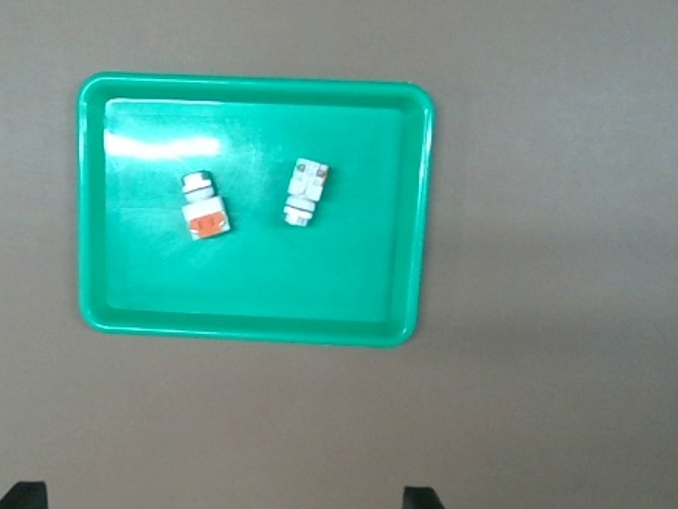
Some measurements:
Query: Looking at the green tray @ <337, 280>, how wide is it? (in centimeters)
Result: 33.6 centimeters
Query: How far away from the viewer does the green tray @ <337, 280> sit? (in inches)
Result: 24.2 inches
